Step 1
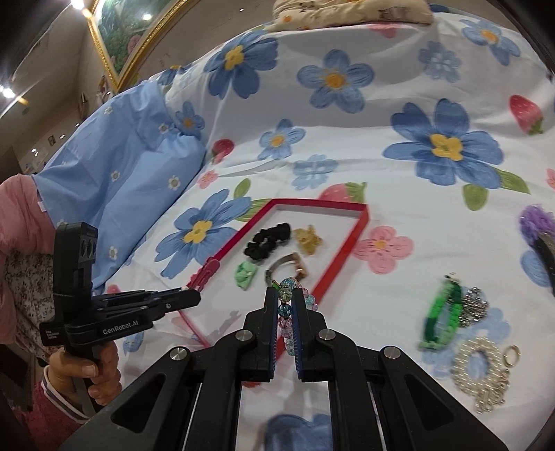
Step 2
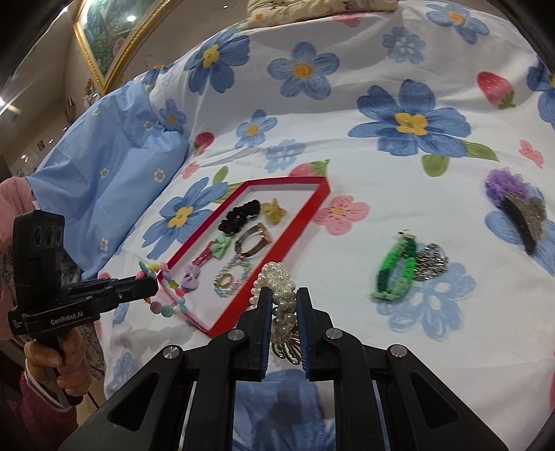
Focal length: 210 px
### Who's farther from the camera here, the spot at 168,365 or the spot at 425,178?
the spot at 425,178

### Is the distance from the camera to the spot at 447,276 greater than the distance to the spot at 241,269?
no

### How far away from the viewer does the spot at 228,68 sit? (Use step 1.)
45.9cm

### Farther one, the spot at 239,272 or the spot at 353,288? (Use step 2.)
the spot at 239,272

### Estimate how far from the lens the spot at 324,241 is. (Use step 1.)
32.0cm

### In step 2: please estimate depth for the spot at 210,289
29.8cm

